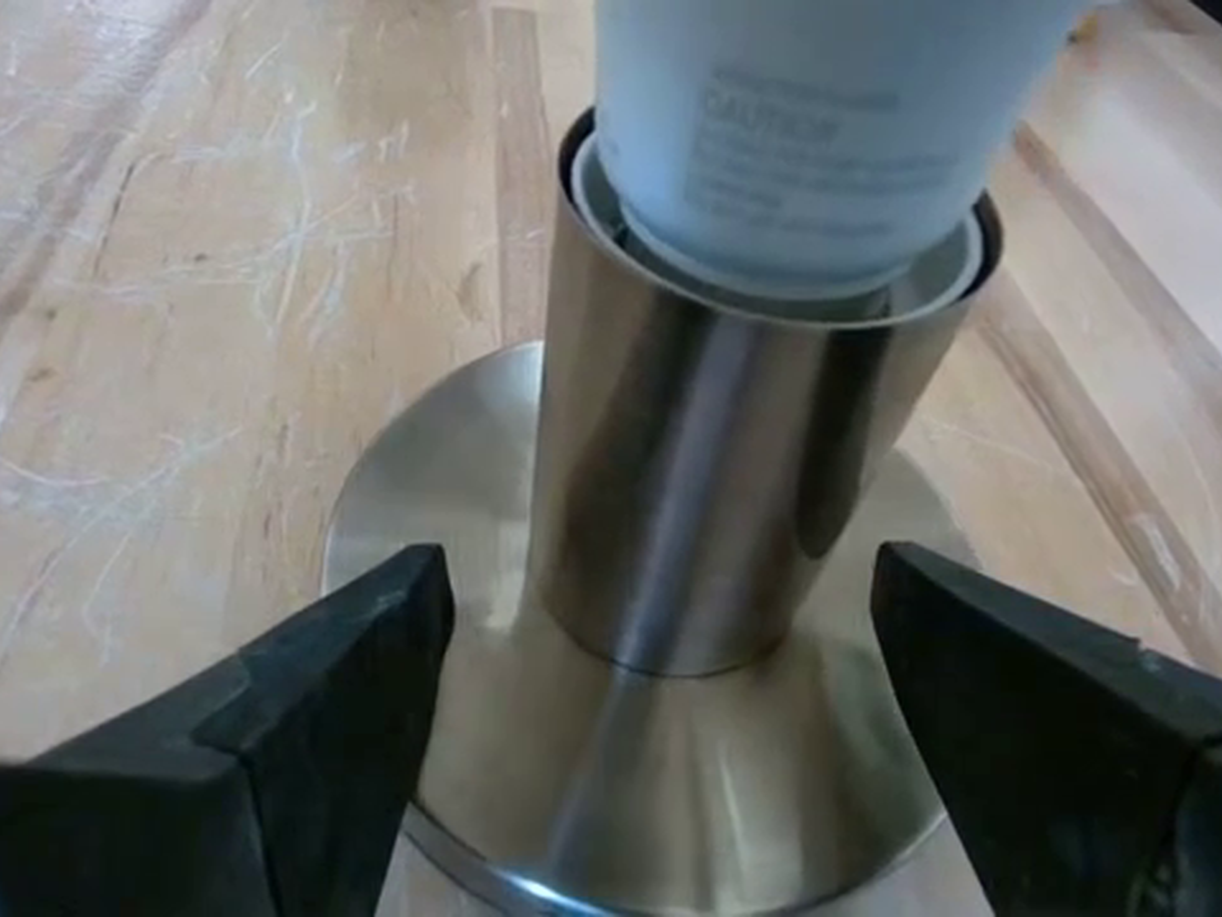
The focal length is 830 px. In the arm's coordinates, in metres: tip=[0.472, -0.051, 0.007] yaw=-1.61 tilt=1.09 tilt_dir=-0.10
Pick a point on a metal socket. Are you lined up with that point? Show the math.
Metal socket: at (726, 485)
Spot straight below the gripper: (661, 602)
Offset right in the picture: about 0.002 m
Offset up in the picture: about 0.000 m
Picture right, in the arm's axes = (cos(yaw), sin(yaw)) = (cos(-1.61), sin(-1.61)) = (-0.039, -0.999)
Picture up, in the arm's axes = (-sin(yaw), cos(yaw)) = (0.999, -0.039)
Move = offset right * picture right + offset up * picture up = 0.002 * (-0.039, -0.999) + 0.000 * (0.999, -0.039) = (0.000, -0.002) m
Goal = tip + move = (0.472, -0.051) + (0.000, -0.002) = (0.472, -0.053) m
Distance to move = sqrt(0.000^2 + (-0.002)^2) = 0.002 m
Lined up (within 0.02 m)? 0.002 < 0.02, so yes
